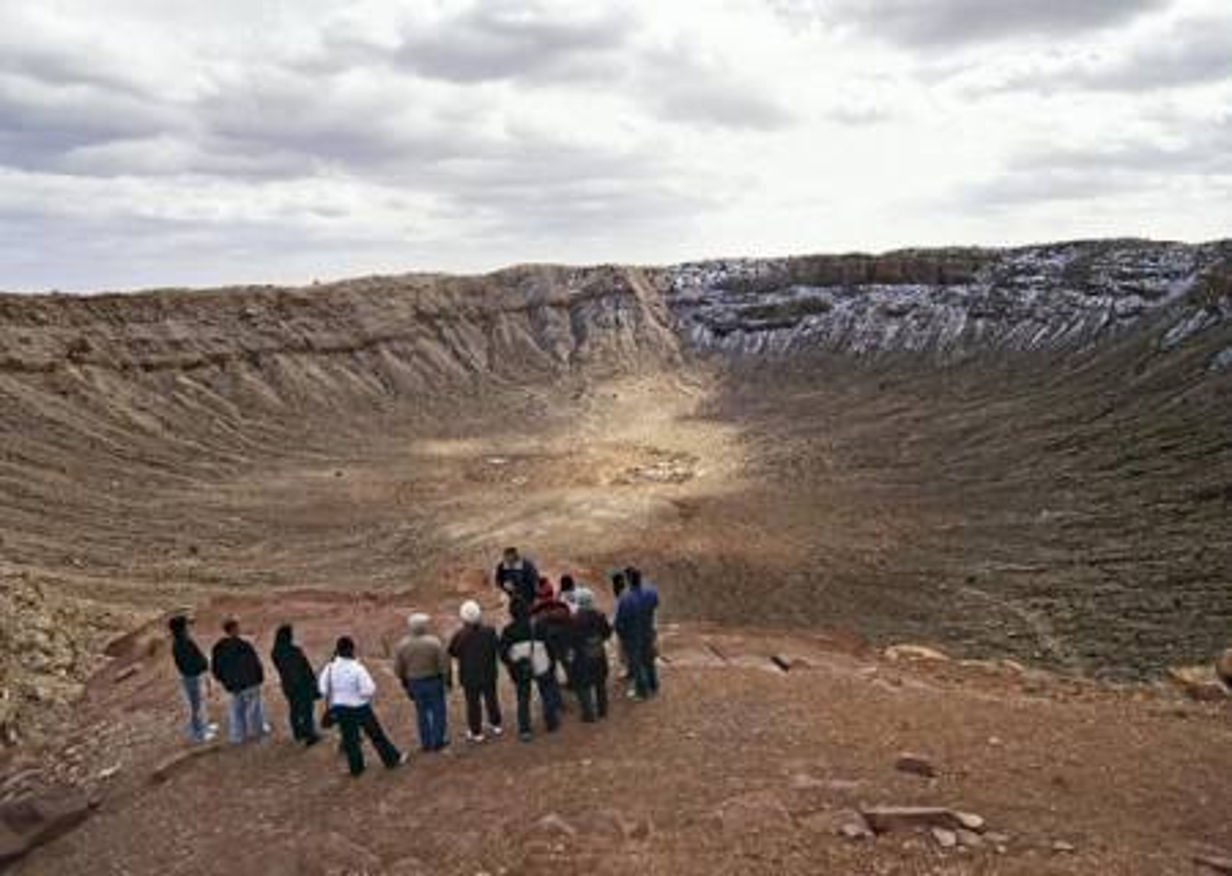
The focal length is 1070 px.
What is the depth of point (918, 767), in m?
8.500
